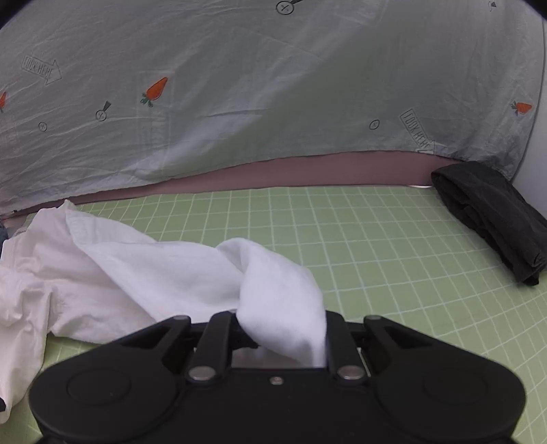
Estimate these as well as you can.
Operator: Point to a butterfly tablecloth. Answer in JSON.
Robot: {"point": null}
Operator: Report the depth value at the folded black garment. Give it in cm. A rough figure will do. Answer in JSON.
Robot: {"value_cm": 35}
